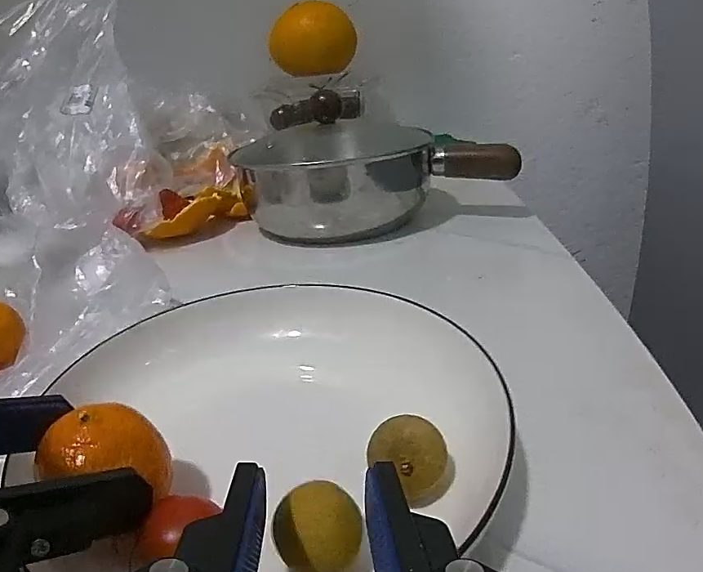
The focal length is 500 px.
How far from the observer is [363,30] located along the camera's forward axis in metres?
0.589

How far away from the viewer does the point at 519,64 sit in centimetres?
59.5

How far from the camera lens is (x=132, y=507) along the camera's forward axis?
11.3 centimetres

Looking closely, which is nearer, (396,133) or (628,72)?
(396,133)

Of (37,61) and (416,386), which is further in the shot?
(37,61)

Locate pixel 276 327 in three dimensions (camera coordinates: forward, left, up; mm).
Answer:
(231, 35, -19)

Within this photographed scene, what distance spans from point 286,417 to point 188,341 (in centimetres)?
6.5

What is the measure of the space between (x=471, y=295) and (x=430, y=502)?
162 mm

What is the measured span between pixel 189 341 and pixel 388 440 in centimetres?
11.9

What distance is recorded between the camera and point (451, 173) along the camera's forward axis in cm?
38.2

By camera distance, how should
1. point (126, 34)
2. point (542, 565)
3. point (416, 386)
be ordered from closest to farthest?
1. point (542, 565)
2. point (416, 386)
3. point (126, 34)

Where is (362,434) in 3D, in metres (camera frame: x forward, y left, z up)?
(0.179, -0.004, -0.054)

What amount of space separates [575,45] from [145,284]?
62.2 cm

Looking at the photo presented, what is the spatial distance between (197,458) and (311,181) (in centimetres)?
21.9

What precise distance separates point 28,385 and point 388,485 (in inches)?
8.04

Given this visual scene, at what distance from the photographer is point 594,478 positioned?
0.507ft

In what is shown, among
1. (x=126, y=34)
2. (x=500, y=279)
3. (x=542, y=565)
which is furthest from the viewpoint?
(x=126, y=34)

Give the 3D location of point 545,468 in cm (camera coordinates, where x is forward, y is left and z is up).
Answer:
(16.2, -7.1, -6.3)

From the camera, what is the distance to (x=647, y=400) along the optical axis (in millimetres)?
187

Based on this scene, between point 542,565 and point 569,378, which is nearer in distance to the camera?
point 542,565

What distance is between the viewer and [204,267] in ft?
1.173

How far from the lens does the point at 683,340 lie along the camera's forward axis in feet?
1.355

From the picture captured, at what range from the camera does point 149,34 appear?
1.940 feet
